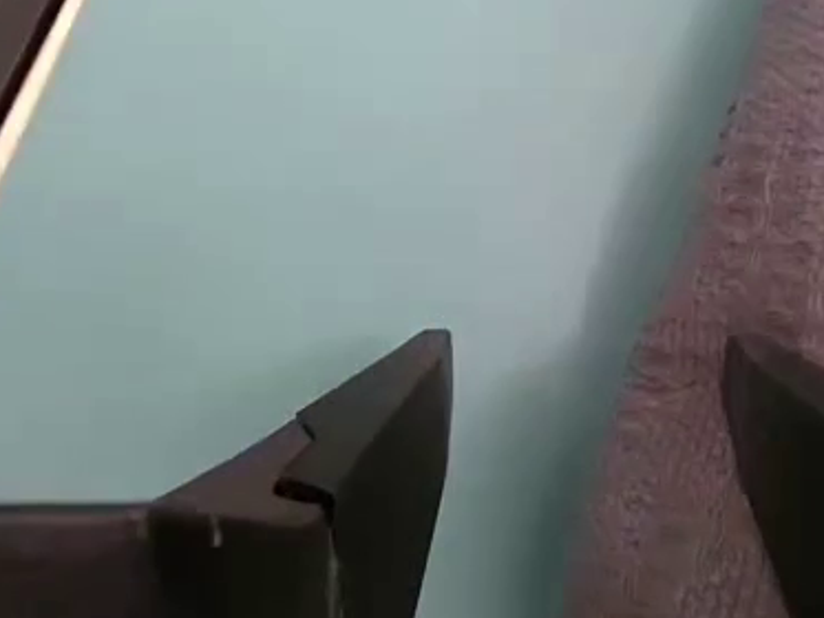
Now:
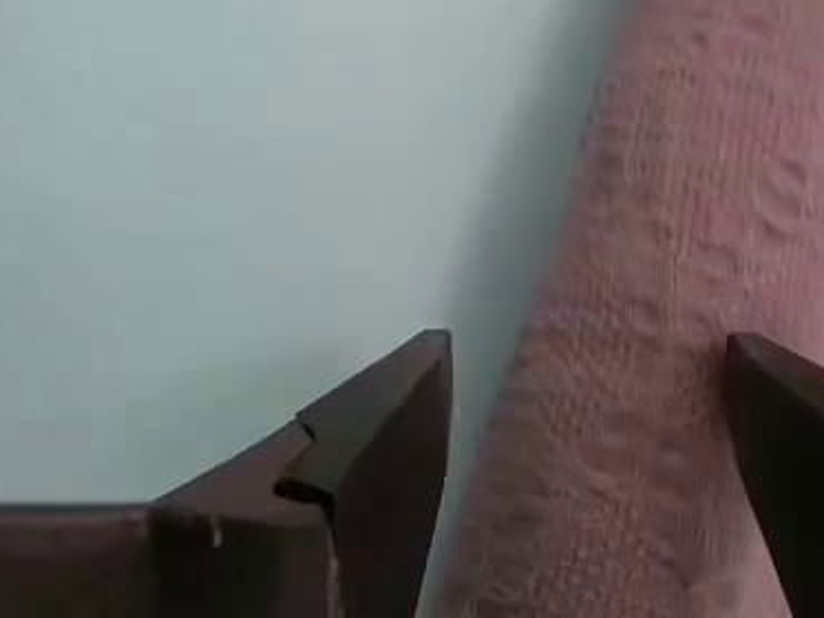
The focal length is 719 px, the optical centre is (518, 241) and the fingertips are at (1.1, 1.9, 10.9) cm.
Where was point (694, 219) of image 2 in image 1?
out of view
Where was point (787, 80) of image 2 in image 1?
out of view
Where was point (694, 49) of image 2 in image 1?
out of view
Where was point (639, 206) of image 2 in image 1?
[782, 229]
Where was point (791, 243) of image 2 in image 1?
out of view
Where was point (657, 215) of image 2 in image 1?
[801, 237]
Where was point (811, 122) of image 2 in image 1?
out of view
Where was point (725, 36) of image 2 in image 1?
out of view
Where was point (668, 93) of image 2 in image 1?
[815, 110]
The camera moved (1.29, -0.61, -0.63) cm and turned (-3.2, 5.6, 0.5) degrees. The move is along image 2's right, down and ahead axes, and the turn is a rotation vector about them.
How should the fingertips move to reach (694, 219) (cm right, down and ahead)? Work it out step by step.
In image 1: out of view, so can't triangulate
Estimated depth ~ 11.2 cm
Right of the camera = (x - centre x) * depth / focal length = (694 - 518) * 11.2 / 719 = 2.7 cm
Down from the camera = (y - centre y) * depth / focal length = (219 - 241) * 11.2 / 719 = -0.3 cm
Offset = (right, down, depth) - fingertips = (2.7, -0.3, 11.2) - (1.1, 1.9, 10.9) = (1.6, -2.2, 0.3) cm
Between the fingers? no
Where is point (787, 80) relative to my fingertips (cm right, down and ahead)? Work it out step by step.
In image 1: out of view, so can't triangulate
Estimated depth ~ 11.9 cm
Right of the camera = (x - centre x) * depth / focal length = (787 - 518) * 11.9 / 719 = 4.5 cm
Down from the camera = (y - centre y) * depth / focal length = (80 - 241) * 11.9 / 719 = -2.7 cm
Offset = (right, down, depth) - fingertips = (4.5, -2.7, 11.9) - (1.1, 1.9, 10.9) = (3.4, -4.6, 1.0) cm
Between the fingers? no
